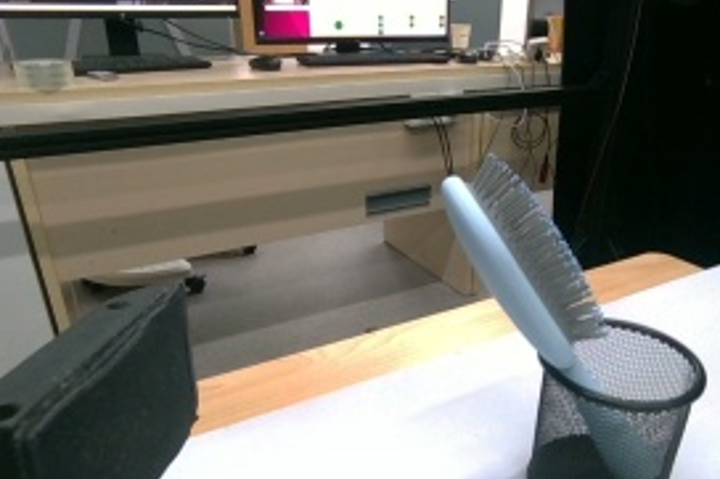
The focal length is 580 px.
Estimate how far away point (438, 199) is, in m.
1.750
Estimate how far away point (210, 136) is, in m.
1.027
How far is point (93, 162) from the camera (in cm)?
124.1
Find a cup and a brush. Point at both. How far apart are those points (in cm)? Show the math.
Cup: at (612, 419), depth: about 29.4 cm
Brush: at (509, 234), depth: about 26.0 cm
Gap in the image plane: about 11.0 cm
Depth gap = 29.4 - 26.0 = 3.4 cm
Straight-line distance = sqrt(gap in the image plane^2 + depth gap^2) = sqrt(11.0^2 + 3.4^2) = 11.5 cm
